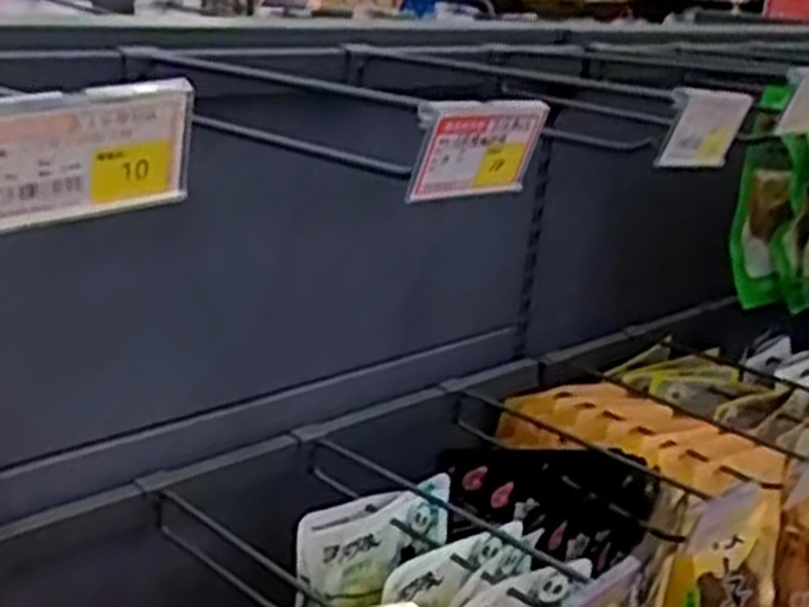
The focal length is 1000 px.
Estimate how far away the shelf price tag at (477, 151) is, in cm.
45.9
